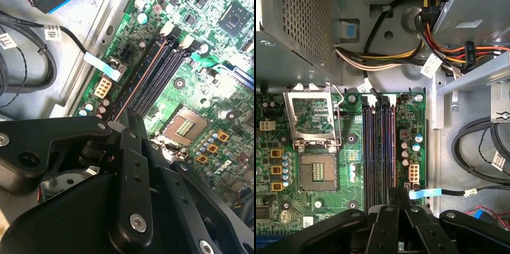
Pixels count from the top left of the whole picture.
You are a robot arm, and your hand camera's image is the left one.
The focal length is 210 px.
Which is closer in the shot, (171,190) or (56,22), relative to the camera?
(171,190)

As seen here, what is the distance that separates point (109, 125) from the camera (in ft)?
0.42

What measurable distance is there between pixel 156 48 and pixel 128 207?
5.72 inches

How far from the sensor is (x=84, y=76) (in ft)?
0.71

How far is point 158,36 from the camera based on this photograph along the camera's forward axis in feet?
0.59

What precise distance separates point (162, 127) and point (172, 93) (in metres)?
0.04

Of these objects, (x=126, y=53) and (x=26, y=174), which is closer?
(x=26, y=174)

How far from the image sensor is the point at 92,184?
7.9 centimetres

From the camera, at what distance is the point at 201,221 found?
0.07 m

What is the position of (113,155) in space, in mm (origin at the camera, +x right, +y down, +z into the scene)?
(-7, 15, 107)

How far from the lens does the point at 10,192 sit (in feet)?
0.21

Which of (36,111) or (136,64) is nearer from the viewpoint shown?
(136,64)

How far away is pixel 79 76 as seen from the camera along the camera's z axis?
216 mm

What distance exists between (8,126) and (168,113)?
181mm

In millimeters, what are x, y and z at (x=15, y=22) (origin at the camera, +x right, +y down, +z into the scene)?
(-91, -86, 168)

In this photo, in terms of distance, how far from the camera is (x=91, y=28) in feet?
0.65

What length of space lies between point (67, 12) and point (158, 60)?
0.10 m
